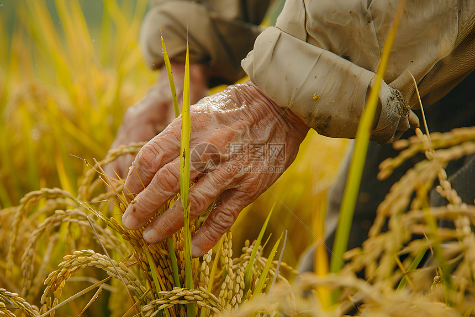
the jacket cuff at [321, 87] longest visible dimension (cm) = 13.5
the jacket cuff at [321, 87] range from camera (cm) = 26.3
